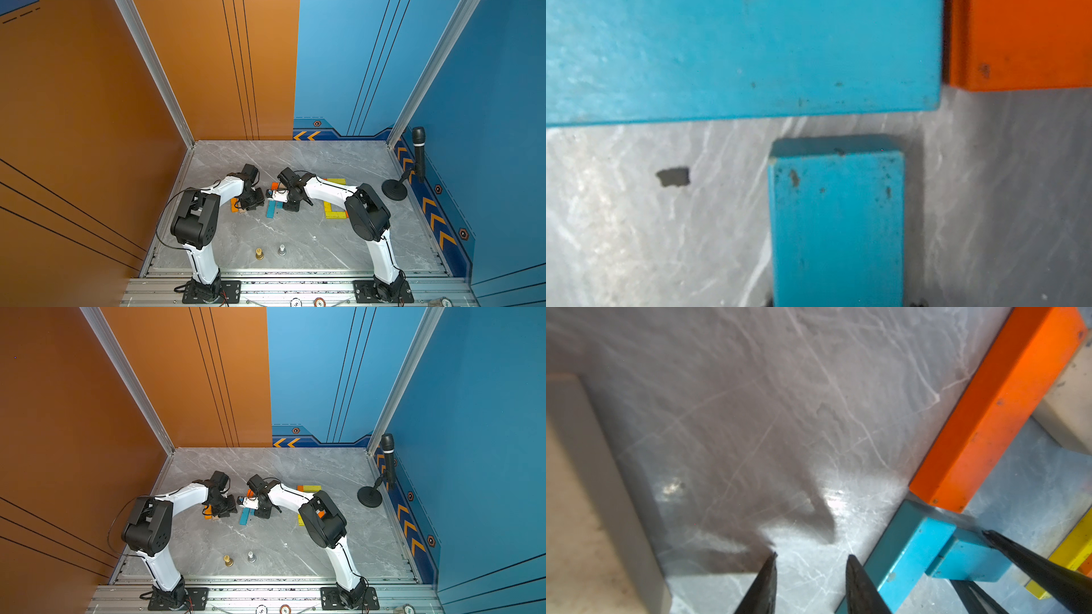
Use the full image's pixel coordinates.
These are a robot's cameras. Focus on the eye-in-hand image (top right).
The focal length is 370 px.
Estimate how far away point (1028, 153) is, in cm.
9.9
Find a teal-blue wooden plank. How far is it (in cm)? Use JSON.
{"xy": [834, 229], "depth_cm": 8.0}
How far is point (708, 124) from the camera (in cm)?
8.8
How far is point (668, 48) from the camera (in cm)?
7.0
